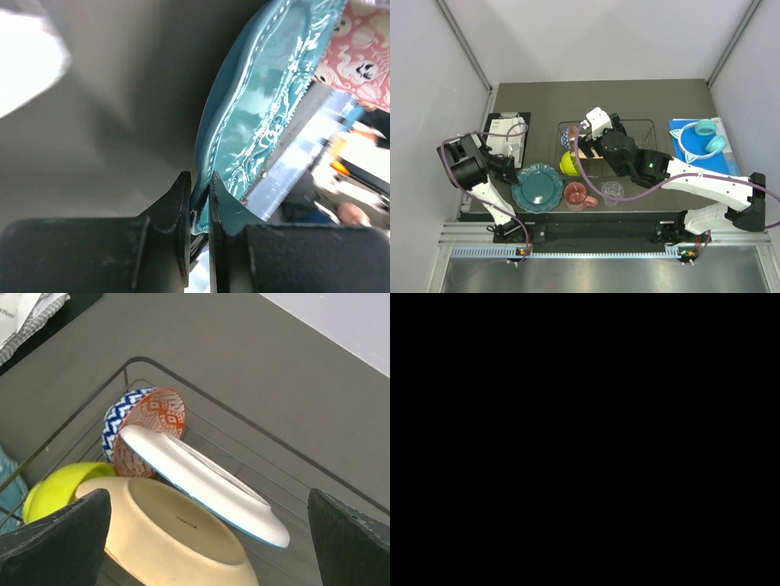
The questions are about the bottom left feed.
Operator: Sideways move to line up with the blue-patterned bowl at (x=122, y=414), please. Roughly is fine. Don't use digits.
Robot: left by nine centimetres
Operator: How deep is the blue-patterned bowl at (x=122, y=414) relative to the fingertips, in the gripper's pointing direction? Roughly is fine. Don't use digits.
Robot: seventeen centimetres
